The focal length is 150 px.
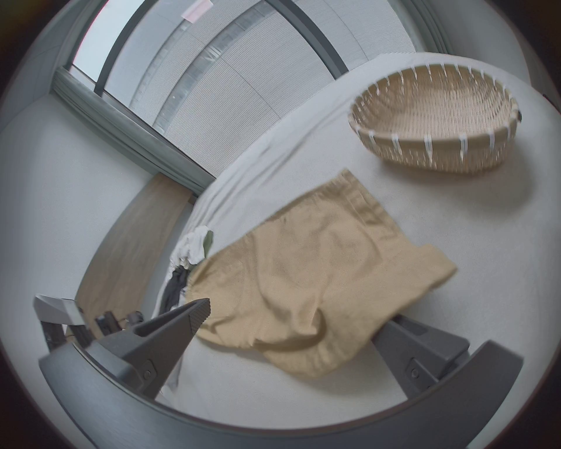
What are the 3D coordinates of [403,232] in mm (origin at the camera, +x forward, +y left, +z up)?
(139, -138, -8)

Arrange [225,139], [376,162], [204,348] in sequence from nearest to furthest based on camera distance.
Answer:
[376,162] → [204,348] → [225,139]

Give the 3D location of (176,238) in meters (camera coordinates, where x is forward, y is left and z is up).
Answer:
(1.070, 0.834, -0.110)

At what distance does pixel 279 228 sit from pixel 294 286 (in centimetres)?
11.9

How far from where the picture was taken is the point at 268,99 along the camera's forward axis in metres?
0.925

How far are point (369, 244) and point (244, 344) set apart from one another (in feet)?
0.690

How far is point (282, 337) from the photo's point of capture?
13.6 centimetres

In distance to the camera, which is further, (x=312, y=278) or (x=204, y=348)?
(x=204, y=348)

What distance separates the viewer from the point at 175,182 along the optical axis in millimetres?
1231

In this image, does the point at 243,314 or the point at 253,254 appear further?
the point at 253,254

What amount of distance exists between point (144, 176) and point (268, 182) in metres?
1.411

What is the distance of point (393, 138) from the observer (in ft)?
0.381

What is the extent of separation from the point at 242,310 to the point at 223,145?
1297mm

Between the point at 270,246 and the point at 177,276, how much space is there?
0.438 meters

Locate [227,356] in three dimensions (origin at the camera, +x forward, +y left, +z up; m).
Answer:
(0.215, 0.096, -0.244)

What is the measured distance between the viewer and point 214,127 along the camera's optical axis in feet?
3.426

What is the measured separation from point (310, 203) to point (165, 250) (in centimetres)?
115.3

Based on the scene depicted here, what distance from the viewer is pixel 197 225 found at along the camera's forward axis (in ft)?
2.674

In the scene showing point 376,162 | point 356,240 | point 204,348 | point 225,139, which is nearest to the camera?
point 356,240

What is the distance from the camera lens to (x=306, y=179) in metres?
0.325

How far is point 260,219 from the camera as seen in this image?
1.216ft

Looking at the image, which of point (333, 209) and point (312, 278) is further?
point (333, 209)

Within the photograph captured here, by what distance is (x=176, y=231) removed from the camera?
1.100 m
